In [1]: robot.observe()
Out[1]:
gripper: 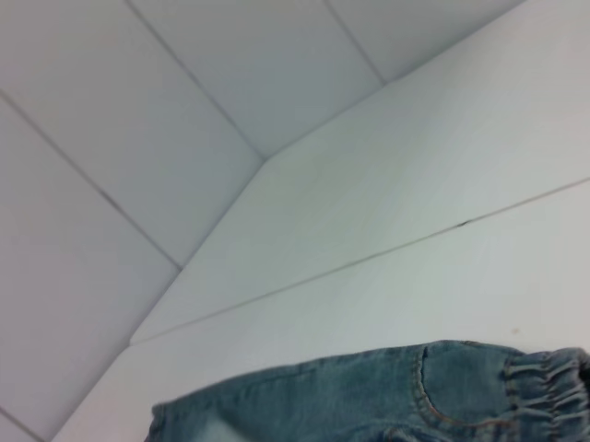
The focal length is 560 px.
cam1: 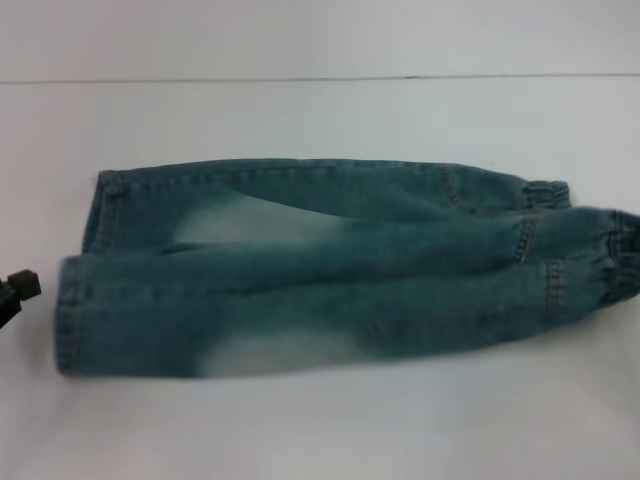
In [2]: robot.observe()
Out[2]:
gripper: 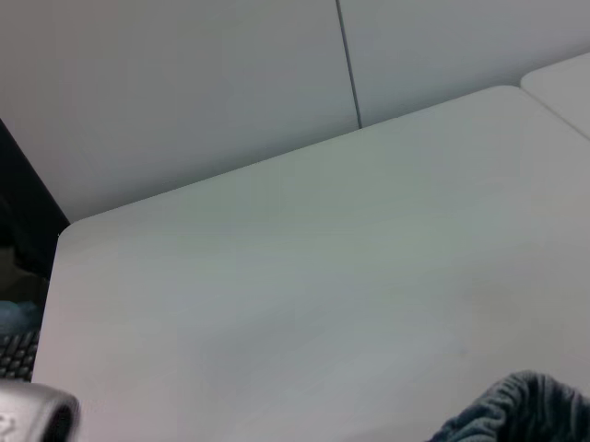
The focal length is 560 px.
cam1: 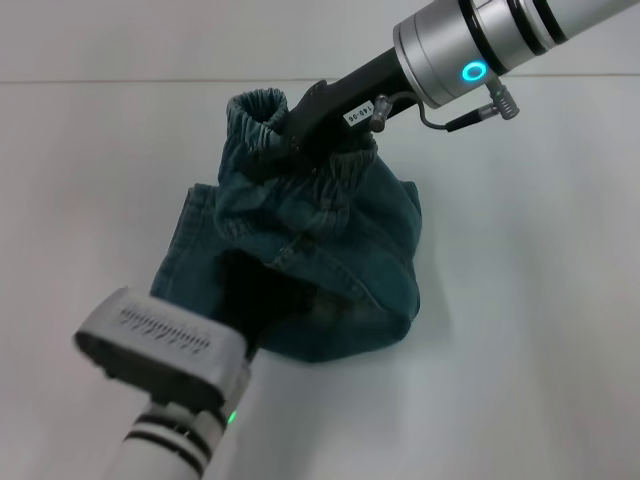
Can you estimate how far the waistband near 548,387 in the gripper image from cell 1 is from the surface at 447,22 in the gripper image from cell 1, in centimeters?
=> The vector from the surface at 447,22 in the gripper image from cell 1 to the waistband near 548,387 in the gripper image from cell 1 has a length of 81.1 centimeters.
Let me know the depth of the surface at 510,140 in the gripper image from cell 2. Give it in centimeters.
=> From the lens, the surface at 510,140 in the gripper image from cell 2 is about 61.4 centimeters away.
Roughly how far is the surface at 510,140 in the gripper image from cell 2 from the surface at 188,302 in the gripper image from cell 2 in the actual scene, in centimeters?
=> Going straight from the surface at 510,140 in the gripper image from cell 2 to the surface at 188,302 in the gripper image from cell 2 covers 38.3 centimeters.
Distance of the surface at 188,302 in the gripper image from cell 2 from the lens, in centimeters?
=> The surface at 188,302 in the gripper image from cell 2 sits 54.0 centimeters from the camera.
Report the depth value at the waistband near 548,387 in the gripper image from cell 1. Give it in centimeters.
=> The z-distance from the camera to the waistband near 548,387 in the gripper image from cell 1 is 31.0 centimeters.
